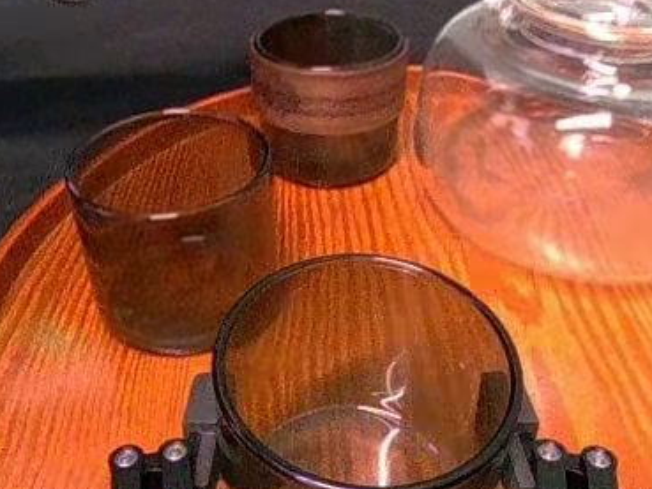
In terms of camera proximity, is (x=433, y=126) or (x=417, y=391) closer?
(x=417, y=391)

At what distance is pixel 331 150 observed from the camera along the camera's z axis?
304 mm

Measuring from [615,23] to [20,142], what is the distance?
0.294 meters

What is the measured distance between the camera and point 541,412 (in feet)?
0.721

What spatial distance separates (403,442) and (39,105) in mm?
308

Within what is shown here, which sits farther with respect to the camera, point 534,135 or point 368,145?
point 368,145

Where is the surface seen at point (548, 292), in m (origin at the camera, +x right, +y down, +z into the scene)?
(0.083, 0.018, 0.261)

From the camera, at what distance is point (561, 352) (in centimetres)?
23.8

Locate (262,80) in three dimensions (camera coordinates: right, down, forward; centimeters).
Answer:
(-2.7, -7.1, 29.6)

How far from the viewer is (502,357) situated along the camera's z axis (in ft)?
0.557

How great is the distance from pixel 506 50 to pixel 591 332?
0.348ft

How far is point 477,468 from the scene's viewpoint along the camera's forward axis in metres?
0.154

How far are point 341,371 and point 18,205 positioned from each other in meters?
0.198

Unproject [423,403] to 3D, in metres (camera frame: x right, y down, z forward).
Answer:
(0.026, 0.043, 0.192)

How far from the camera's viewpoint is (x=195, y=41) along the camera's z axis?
466mm

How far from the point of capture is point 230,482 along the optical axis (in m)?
0.163

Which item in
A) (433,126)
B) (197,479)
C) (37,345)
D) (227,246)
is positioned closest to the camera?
(197,479)

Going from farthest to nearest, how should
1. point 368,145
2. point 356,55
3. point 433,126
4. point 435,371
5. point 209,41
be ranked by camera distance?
point 209,41
point 356,55
point 368,145
point 433,126
point 435,371

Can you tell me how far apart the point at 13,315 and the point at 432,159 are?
0.168 meters

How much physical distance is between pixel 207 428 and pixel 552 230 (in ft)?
0.475

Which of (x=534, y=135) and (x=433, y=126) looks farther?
(x=433, y=126)

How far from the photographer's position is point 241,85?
0.411m

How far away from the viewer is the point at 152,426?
0.218 meters
